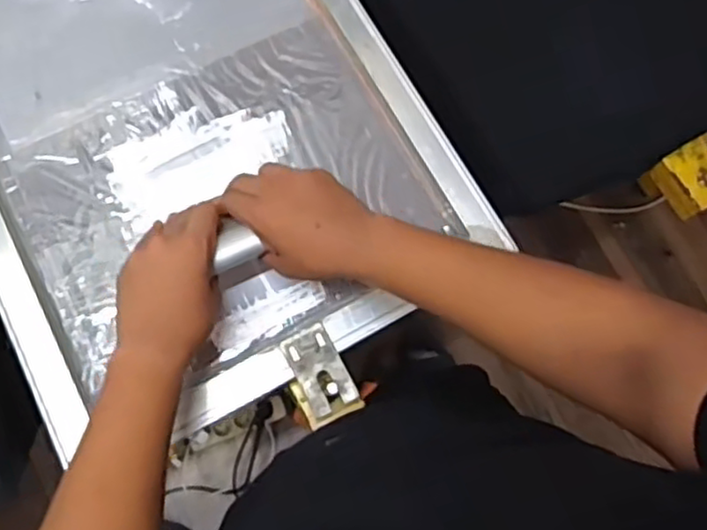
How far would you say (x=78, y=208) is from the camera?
0.699 m

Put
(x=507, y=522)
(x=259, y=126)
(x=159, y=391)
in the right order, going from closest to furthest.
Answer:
(x=507, y=522)
(x=159, y=391)
(x=259, y=126)

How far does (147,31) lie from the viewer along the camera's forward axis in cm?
74.7

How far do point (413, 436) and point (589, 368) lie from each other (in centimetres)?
12.5

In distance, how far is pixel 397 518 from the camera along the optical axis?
459mm

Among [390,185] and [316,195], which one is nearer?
[316,195]

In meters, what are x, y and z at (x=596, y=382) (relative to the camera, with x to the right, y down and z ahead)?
(0.154, 0.073, 0.460)

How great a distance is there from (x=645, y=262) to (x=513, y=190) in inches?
14.37

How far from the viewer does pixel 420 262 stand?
1.783 feet

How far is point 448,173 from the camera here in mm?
714

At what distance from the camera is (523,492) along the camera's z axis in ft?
1.481

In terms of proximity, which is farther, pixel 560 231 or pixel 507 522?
pixel 560 231

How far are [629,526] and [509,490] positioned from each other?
0.227 feet

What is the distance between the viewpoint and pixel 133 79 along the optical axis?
0.735 m

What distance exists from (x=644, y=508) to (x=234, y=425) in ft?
3.712

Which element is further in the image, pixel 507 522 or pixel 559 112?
pixel 559 112

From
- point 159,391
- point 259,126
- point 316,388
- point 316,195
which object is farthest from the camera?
point 259,126

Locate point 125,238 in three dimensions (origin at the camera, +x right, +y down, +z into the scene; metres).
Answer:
(-0.232, -0.029, 0.699)

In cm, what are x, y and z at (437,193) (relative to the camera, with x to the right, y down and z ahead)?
(8.7, -7.7, 73.0)

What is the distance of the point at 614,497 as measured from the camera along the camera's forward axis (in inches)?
17.01

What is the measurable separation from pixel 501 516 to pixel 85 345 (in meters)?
0.419

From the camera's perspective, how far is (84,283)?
68.2 cm
